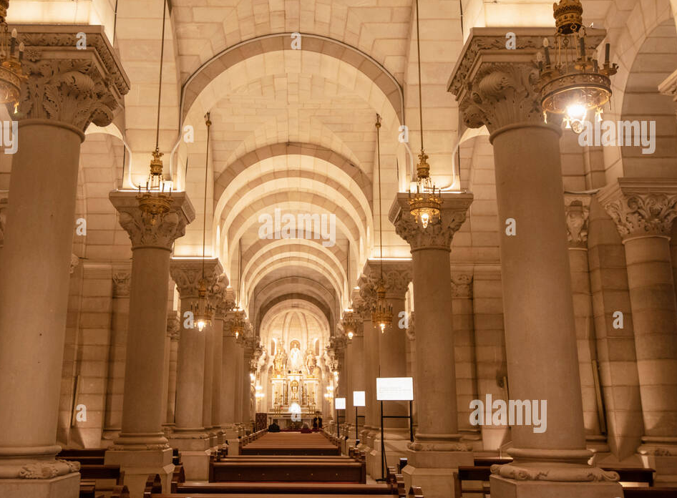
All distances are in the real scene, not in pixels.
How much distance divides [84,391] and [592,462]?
12.9 m

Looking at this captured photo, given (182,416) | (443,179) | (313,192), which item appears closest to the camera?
(443,179)

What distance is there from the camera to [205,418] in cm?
2036

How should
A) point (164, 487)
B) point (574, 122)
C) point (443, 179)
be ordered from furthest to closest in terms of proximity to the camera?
point (443, 179) → point (164, 487) → point (574, 122)

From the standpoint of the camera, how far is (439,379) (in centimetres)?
1249

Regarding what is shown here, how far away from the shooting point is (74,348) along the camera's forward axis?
58.8ft

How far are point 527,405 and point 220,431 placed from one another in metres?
17.5

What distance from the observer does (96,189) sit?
17902mm

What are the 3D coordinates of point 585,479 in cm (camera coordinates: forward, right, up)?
(673, 239, -223)

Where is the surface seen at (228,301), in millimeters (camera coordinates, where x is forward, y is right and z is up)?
(25233, -4112, -1966)

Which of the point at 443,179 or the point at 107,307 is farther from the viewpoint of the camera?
the point at 107,307

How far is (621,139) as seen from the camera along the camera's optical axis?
1265 centimetres

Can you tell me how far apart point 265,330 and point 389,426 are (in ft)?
143

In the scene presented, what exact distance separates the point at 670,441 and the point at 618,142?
5229mm

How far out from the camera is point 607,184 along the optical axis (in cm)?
1265

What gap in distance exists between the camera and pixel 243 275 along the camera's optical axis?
3335 cm

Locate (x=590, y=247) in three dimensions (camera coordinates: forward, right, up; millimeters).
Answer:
(13337, 4785, 16)

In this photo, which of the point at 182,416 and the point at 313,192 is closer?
the point at 182,416

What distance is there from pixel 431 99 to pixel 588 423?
23.5 feet

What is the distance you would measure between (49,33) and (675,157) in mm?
10479

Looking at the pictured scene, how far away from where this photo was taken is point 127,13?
13707 millimetres

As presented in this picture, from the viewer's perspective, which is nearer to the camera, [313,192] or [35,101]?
[35,101]

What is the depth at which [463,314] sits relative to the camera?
742 inches
